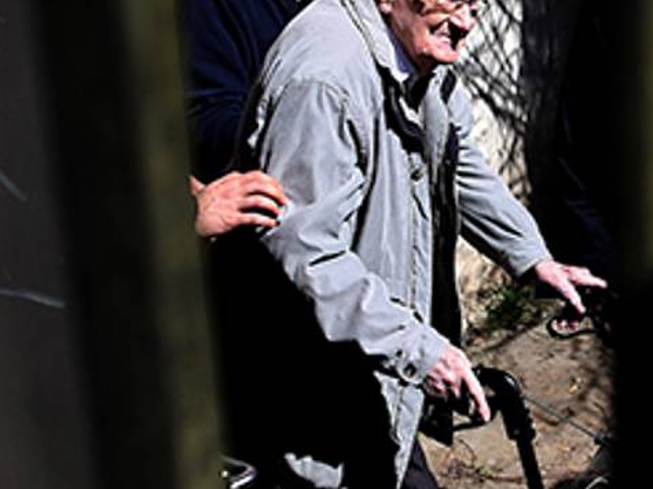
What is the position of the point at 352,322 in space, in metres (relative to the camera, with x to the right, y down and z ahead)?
(0.05, 0.15, 2.85)

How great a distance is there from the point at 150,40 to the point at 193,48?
3485 mm

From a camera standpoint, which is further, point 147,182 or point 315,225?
point 315,225

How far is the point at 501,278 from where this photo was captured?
7264 millimetres

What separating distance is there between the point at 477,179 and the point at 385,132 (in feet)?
2.16

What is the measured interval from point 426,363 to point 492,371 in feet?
0.88

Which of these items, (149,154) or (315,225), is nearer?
(149,154)

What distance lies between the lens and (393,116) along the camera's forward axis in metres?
3.06

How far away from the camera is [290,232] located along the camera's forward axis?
113 inches

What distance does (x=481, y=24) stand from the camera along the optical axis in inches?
277

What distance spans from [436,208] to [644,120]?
2.44 m

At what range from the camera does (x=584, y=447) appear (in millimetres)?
5382

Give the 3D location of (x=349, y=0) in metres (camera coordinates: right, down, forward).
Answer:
(0.05, -0.51, 3.08)

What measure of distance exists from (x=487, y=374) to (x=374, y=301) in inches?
15.5

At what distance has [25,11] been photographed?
2170 mm

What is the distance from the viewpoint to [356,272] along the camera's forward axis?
2.88m

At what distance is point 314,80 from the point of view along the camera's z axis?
2937 mm

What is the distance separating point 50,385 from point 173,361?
164cm

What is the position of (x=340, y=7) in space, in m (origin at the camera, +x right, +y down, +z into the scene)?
(0.03, -0.49, 3.09)

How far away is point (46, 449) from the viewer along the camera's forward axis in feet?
7.69
